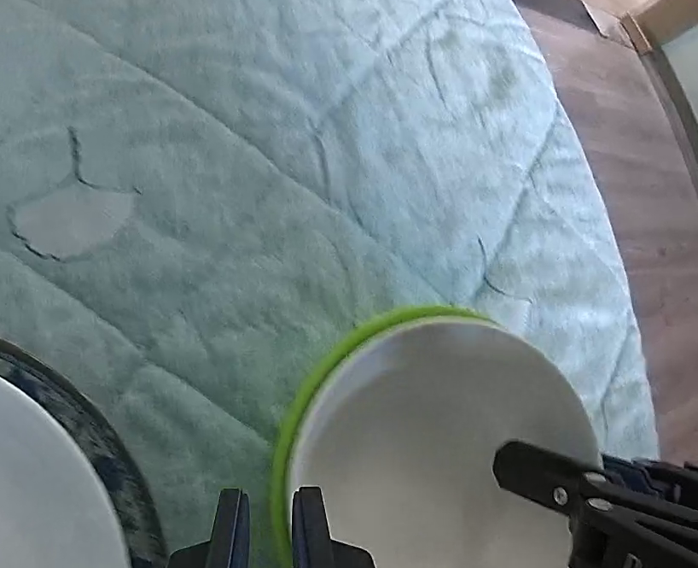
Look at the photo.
Query: Determine the additional camera distance of the spot at pixel (263, 163) over the blue-patterned plate at (110, 441). No need to be exact. Spell it out.
Result: Sixty-five millimetres.
Query: I'm trying to figure out if the spot at pixel (66, 10) or the spot at pixel (616, 541) is closer to the camera. Which?
Result: The spot at pixel (616, 541).
Query: Compute the depth of the spot at pixel (500, 255) in camera coordinates. No need to be exact. Spell it out.
Result: Two hundred sixty-six millimetres.
Query: So how far away from us is the spot at pixel (349, 147) in this picture? No need to be exact. Spell it out.
Result: Two hundred forty-four millimetres.
Query: what is distance between the spot at pixel (500, 255) and the blue-patterned plate at (110, 441)
No need to be exact. Spell it out.
Result: Two hundred four millimetres.
Query: what depth is the spot at pixel (353, 52) at
No need to be exact. Spell it out.
Result: Two hundred sixty-four millimetres.
